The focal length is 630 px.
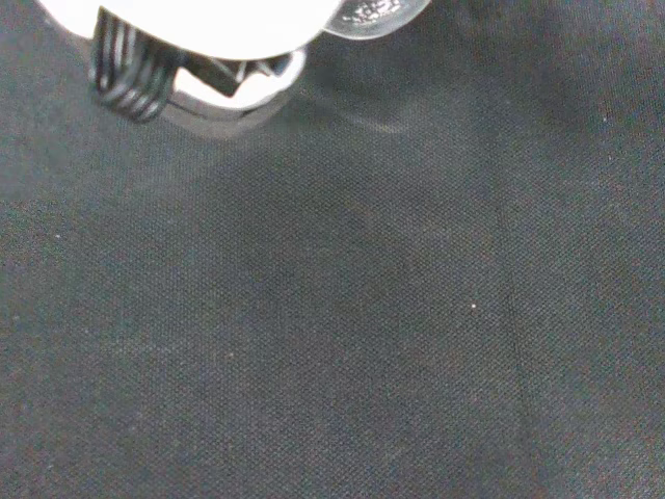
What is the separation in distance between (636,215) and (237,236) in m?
0.093

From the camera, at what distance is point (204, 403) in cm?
13.0

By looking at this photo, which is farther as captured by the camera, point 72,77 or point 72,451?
point 72,77

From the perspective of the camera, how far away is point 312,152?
5.80 inches

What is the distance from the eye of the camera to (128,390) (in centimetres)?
12.9

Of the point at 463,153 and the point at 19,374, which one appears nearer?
the point at 19,374

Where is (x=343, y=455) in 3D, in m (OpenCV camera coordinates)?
(0.002, 0.042, 0.130)

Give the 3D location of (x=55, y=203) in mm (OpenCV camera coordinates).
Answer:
(-61, -10, 139)

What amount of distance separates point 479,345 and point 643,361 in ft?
0.120

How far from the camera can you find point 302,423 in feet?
0.428

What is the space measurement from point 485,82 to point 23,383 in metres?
0.123

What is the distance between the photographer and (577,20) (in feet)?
0.537

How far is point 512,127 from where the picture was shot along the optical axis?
0.154 m

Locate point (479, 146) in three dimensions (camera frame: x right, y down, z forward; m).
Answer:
(0.034, -0.025, 0.152)

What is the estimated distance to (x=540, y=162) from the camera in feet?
0.498

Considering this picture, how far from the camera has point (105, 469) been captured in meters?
0.125

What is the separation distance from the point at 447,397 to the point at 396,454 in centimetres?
1.6

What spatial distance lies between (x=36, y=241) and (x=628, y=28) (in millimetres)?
152

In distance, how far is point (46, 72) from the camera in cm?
14.7

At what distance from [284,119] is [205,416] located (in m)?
0.069

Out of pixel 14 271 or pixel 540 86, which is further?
pixel 540 86
